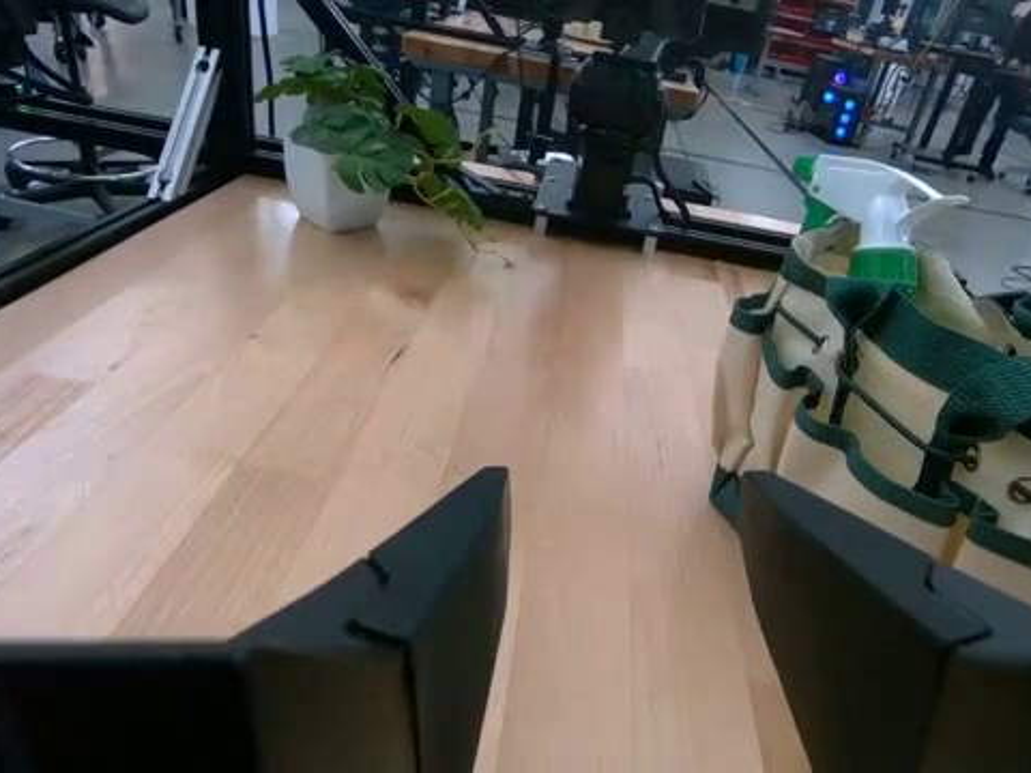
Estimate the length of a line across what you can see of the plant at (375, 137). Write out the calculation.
True size ≈ 17.1 cm
Opposite edges: (286, 76), (476, 206)
Apparent size = √((476 − 286)² + (206 − 76)²) = 230 px
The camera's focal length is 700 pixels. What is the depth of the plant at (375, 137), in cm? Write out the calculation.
Distance from the camera = focal length × true size ÷ apparent size = 700 × 17.1 ÷ 230 = 52.0 cm
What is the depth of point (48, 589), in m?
0.251
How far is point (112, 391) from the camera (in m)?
0.354
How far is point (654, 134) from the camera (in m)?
0.649
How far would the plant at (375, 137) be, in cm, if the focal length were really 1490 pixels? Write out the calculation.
Distance from the camera = focal length × true size ÷ apparent size = 1490 × 17.1 ÷ 230 = 110.8 cm
